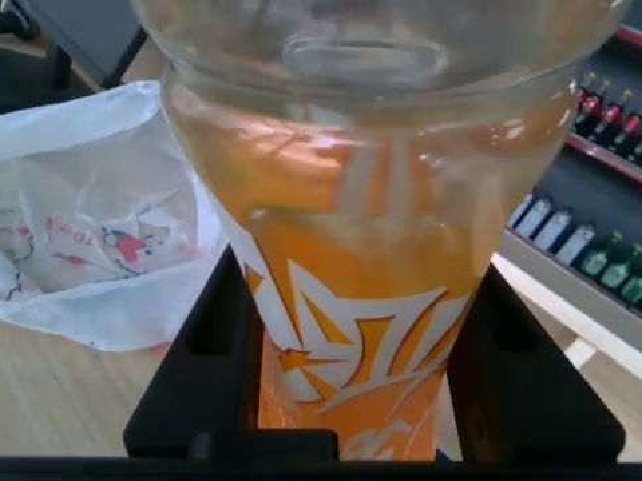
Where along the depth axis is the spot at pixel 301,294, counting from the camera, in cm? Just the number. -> 7.6
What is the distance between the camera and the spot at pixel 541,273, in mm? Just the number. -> 445
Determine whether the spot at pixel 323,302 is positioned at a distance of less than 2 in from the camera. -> no
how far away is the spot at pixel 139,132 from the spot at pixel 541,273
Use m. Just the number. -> 0.461
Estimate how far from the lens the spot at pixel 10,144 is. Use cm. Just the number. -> 41.4
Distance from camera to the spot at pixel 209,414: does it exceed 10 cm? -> no
